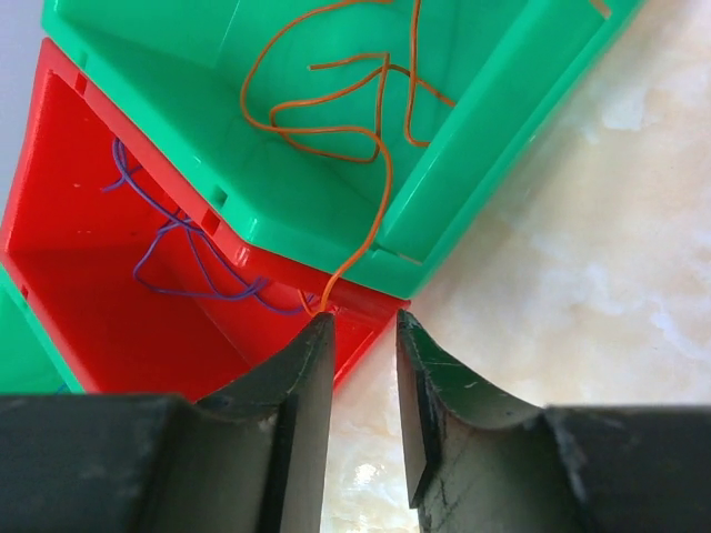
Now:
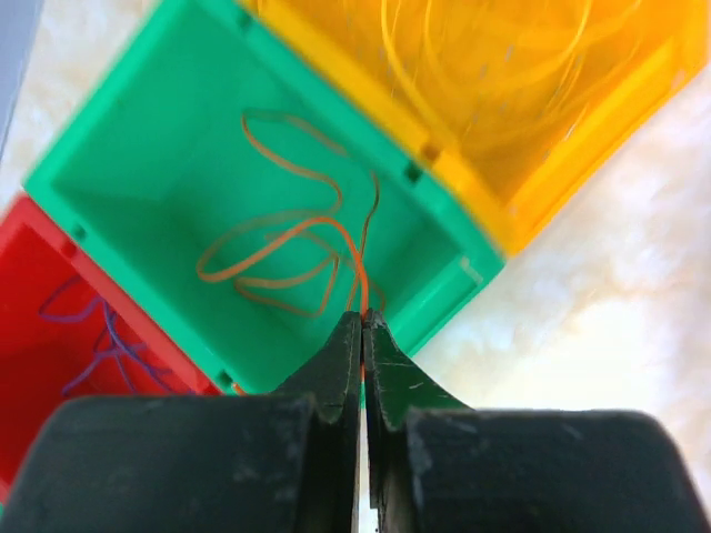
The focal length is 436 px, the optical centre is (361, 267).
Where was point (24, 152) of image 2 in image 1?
hidden
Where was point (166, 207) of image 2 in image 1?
[214, 73]
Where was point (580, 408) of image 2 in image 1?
on the gripper
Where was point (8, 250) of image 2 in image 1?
[47, 104]
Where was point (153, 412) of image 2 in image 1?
on the gripper
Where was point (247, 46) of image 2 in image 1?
out of view
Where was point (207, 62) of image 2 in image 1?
out of view
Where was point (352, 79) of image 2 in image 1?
out of view
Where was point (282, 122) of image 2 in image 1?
out of view
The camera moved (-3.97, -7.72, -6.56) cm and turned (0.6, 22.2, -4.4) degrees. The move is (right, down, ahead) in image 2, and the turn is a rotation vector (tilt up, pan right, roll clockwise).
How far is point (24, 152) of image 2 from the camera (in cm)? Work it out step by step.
In image 1: hidden, so can't triangulate
Estimated depth ≈ 27.6 cm
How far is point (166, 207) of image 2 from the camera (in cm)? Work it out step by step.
In image 1: (214, 73)
Lens distortion: small
Corrected for the turn = (214, 73) rotated by (-0.6, -22.2, 4.4) degrees = (7, 12)
Disparity in y = 12 - 207 = -195 px
Pixels from centre = 12 - 267 = -255 px
Depth = (focal length × move down - pixels from centre × move ahead) / disparity = (436 × (-7.72) - (-255) × (-6.56)) / (-195) = (-3365.92 - 1672.8) / (-195) = -5038.72 / (-195) = 25.8 cm
